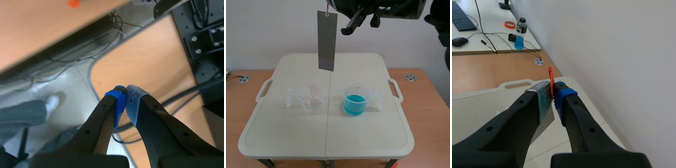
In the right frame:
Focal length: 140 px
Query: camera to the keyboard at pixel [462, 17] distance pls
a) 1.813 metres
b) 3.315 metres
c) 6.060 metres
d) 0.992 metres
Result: d) 0.992 metres
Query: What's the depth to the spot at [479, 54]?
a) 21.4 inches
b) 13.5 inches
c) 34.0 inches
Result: c) 34.0 inches
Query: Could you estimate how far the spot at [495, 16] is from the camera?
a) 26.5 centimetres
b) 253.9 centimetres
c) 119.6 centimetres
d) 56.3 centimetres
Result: c) 119.6 centimetres
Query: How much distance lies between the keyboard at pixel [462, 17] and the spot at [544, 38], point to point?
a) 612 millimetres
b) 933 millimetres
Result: a) 612 millimetres
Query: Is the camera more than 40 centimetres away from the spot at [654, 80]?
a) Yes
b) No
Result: a) Yes
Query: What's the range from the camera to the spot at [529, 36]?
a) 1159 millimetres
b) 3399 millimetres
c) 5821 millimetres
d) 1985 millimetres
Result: a) 1159 millimetres
